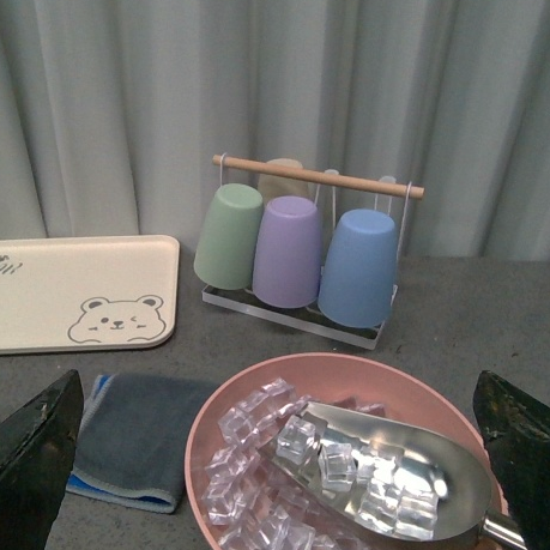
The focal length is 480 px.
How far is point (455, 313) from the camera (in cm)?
61.4
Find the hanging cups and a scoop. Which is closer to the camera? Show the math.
Hanging cups: at (288, 252), depth: about 49.9 cm
Scoop: at (385, 475), depth: about 31.0 cm
Comparison: 31.0 < 49.9
Answer: scoop
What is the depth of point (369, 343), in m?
0.547
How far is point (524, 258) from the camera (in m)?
0.747
